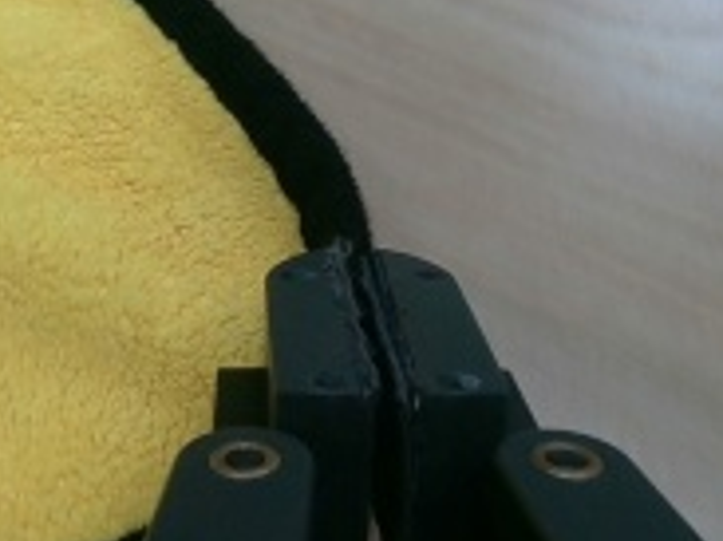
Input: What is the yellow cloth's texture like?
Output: The yellow cloth looks soft and fuzzy, with a short, plush pile.
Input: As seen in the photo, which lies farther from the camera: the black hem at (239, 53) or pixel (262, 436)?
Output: black hem at (239, 53)
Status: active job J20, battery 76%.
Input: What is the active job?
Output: J20
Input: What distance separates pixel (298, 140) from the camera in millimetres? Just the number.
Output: 124
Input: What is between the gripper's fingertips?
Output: The cloth's black edge, or just beyond it
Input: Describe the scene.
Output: A dark gripper with two fingers reaches in from the bottom of the view, close to the edge of a fuzzy yellow cloth with black trim. The cloth lies on the left, and a pale, wood-like surface fills the right side.
